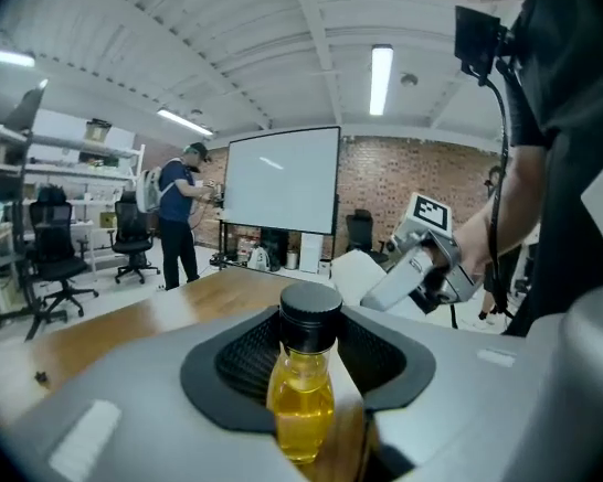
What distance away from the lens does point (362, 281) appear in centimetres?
18.4

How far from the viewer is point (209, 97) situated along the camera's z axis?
2.137m

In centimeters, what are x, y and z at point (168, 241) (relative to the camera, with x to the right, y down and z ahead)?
(-119.8, 1.9, 129.1)

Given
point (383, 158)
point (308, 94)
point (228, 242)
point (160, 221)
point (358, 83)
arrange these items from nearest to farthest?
point (160, 221) < point (358, 83) < point (308, 94) < point (383, 158) < point (228, 242)

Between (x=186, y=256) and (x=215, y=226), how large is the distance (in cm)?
244.2

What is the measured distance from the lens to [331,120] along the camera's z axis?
277.6cm

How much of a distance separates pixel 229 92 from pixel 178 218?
2.145 metres

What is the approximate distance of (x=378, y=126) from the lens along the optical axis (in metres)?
2.519

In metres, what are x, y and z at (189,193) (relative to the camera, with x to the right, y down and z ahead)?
(-0.976, -0.396, 1.265)

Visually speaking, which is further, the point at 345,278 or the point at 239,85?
the point at 239,85

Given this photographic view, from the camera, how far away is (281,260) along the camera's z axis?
3029mm

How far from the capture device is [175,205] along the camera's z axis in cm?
125.9

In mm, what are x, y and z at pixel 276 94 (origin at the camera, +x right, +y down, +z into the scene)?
(-442, -2431, 2174)

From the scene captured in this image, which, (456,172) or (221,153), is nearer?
(456,172)

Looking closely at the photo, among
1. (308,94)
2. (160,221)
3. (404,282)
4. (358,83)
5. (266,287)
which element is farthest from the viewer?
(308,94)

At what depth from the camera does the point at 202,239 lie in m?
3.929

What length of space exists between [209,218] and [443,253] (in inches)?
174.12

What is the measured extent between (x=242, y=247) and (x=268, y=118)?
9.022 ft

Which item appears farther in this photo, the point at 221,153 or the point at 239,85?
the point at 221,153

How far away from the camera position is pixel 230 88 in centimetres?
186.3

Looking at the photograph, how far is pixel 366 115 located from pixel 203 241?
4612 mm

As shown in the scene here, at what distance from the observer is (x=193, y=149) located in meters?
1.336

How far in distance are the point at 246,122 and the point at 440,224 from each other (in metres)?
4.256
